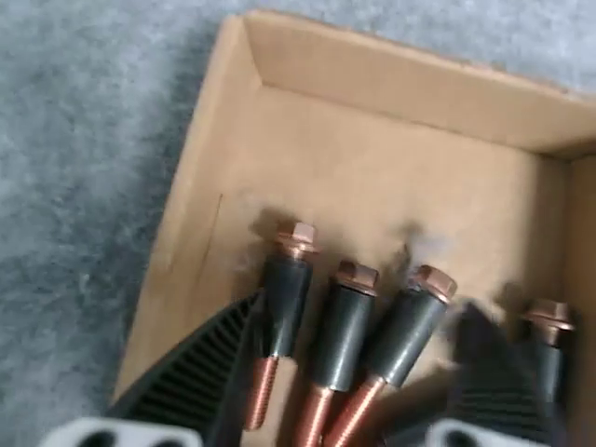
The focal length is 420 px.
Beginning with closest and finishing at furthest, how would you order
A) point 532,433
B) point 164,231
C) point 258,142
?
point 532,433, point 164,231, point 258,142

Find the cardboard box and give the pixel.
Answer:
[372,84]

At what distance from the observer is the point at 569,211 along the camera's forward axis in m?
0.182

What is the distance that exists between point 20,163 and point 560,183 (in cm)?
23.1

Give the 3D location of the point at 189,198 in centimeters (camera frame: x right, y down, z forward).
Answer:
(-3.8, -0.8, 13.4)

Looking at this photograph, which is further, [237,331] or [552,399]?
[552,399]

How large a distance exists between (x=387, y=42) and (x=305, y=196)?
6.7cm

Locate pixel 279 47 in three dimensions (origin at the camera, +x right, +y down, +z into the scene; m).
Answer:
(-0.011, -0.065, 0.155)

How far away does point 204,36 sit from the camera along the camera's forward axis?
0.190 metres

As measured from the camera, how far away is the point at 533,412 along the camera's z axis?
80mm

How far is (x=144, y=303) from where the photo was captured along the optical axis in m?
0.127

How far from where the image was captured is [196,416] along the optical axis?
81 mm

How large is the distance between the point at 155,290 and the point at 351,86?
0.351 feet

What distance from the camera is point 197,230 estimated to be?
151 millimetres

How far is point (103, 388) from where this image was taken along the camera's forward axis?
0.160 metres

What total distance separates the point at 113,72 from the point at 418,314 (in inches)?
6.41

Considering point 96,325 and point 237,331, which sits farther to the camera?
point 96,325

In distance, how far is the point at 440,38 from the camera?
0.199 meters
